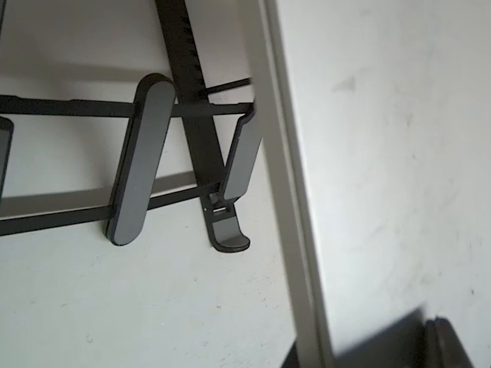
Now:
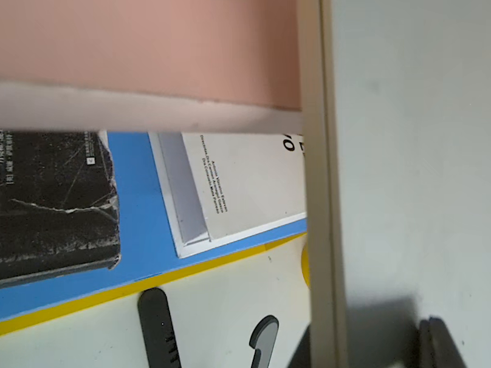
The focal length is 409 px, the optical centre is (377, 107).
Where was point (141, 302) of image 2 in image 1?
out of view
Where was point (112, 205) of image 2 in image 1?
out of view
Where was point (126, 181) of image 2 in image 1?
out of view
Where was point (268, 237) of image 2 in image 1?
out of view
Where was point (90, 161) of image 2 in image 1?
out of view
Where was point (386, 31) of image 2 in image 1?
out of view
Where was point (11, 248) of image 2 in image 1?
out of view
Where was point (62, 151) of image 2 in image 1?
out of view
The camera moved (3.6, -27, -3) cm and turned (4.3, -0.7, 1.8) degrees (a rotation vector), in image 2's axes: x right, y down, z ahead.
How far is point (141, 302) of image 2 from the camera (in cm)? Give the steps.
In image 1: out of view, so can't triangulate
Depth ≈ 42.4 cm
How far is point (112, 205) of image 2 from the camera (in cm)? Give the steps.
In image 1: out of view, so can't triangulate
Depth ≈ 28.4 cm
